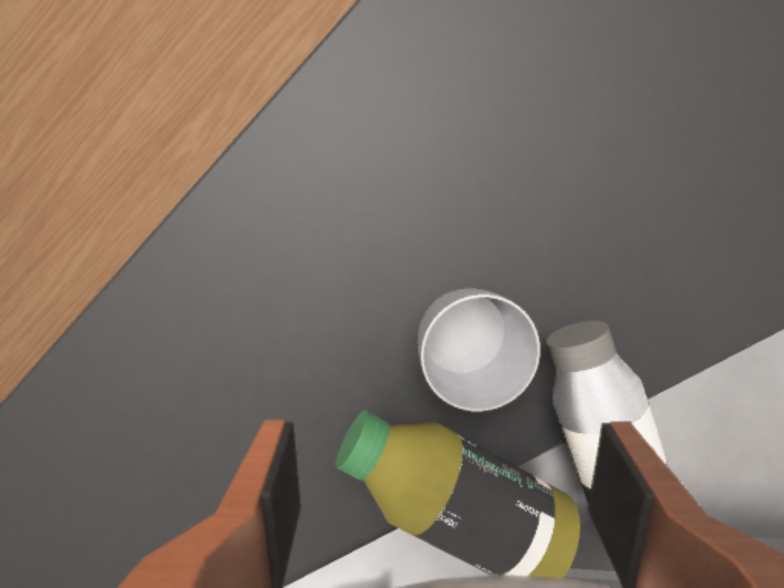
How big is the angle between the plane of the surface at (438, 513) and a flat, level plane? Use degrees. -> 3
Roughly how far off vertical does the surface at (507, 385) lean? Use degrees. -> 3
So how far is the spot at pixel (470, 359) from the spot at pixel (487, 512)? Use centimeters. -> 7.6
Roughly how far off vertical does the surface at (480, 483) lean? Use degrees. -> 47
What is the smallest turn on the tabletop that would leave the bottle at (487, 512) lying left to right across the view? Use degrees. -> 31
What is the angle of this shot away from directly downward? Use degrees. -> 11
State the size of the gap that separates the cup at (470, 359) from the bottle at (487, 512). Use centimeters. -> 1.6
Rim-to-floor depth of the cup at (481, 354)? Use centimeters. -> 3.9
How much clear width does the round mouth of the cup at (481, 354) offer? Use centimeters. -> 5.3
